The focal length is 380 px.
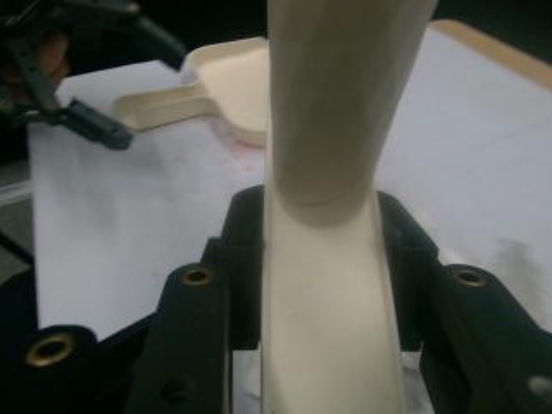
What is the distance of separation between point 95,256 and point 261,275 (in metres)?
0.198

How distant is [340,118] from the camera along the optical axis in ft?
0.239

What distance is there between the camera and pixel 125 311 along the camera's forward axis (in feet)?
0.707

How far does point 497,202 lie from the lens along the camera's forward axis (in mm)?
277

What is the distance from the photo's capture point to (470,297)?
0.212 feet

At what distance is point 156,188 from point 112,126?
0.064 metres

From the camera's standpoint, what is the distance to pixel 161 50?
277 mm

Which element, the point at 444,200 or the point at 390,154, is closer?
the point at 444,200

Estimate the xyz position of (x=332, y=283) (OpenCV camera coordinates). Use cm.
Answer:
(1.2, 1.6, 8.0)

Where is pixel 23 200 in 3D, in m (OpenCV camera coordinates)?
(-0.791, -0.019, 1.175)

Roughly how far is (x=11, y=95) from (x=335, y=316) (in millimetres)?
239

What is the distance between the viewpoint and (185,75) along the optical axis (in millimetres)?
399

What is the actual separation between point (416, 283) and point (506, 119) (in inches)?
13.65

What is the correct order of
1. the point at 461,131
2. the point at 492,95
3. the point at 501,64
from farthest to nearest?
1. the point at 501,64
2. the point at 492,95
3. the point at 461,131

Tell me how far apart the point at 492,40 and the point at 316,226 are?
55.3cm

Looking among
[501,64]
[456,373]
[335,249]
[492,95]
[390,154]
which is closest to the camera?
[456,373]

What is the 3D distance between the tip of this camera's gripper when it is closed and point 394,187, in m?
0.193

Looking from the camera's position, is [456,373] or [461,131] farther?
[461,131]

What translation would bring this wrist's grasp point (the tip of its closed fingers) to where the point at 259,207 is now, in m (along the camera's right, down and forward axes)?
(-0.014, -0.006, -0.017)

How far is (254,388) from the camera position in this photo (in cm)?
18.6

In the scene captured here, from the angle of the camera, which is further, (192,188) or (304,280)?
(192,188)

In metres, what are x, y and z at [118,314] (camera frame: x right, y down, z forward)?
(-0.090, 0.062, 0.214)

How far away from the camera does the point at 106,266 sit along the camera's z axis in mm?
237

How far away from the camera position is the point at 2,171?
4.135ft

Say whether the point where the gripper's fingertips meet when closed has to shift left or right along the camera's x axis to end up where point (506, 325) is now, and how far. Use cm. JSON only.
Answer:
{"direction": "right", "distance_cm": 2.6}

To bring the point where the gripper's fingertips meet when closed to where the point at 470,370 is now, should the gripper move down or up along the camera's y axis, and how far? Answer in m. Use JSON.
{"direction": "down", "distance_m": 0.018}

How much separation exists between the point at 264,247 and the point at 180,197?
20.5cm
